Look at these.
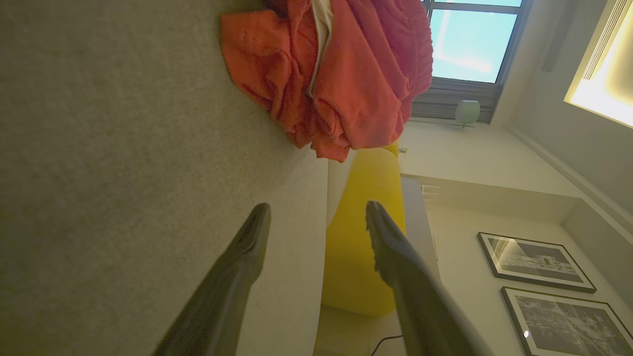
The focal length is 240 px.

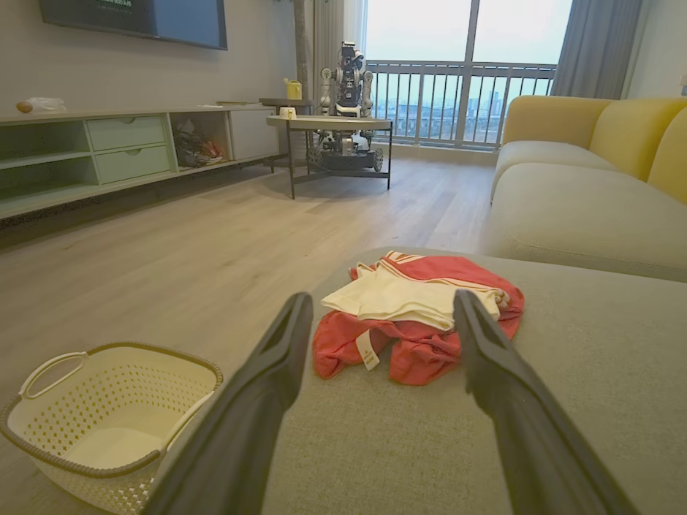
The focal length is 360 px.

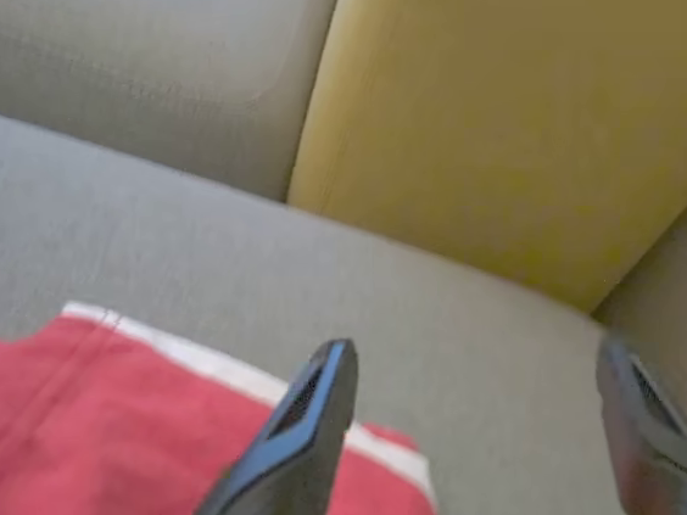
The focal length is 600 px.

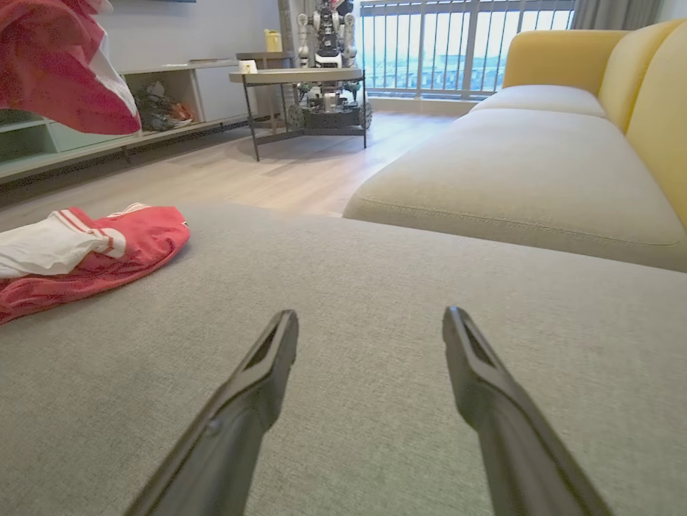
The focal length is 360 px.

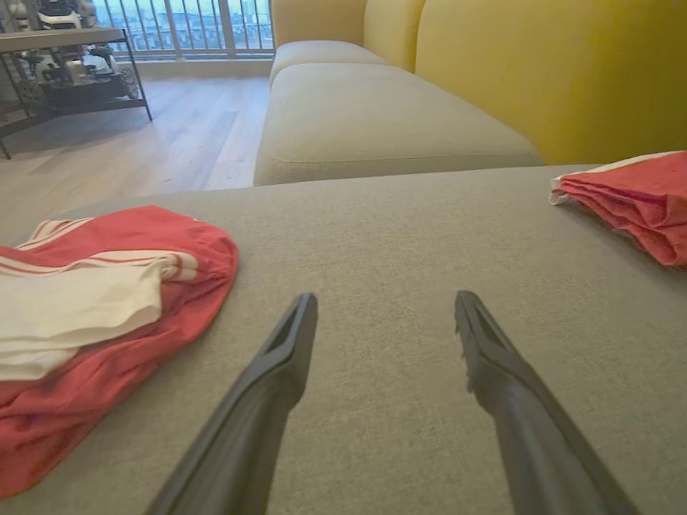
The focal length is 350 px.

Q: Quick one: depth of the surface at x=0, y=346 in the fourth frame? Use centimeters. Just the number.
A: 29
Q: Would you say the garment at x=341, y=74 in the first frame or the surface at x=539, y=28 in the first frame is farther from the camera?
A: surface at x=539, y=28 in the first frame
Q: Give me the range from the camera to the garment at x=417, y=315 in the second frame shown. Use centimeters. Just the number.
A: 31
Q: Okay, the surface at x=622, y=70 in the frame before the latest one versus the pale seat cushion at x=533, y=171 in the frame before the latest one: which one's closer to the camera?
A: pale seat cushion at x=533, y=171 in the frame before the latest one
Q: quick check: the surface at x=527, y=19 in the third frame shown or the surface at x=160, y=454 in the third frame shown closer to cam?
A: surface at x=160, y=454 in the third frame shown
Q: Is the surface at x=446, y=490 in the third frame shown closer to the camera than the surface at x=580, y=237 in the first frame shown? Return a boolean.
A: True
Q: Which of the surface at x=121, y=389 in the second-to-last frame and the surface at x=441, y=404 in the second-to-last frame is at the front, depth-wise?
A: surface at x=441, y=404 in the second-to-last frame
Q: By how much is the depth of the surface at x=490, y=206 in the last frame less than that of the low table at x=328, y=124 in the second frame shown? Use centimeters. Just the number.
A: 181
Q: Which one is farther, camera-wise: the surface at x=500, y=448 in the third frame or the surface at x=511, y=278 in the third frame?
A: surface at x=511, y=278 in the third frame
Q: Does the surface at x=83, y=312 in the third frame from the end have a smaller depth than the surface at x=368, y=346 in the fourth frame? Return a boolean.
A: False
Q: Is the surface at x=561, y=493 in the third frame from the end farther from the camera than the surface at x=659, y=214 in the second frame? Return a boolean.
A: False
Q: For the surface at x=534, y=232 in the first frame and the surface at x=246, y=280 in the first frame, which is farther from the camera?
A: surface at x=534, y=232 in the first frame
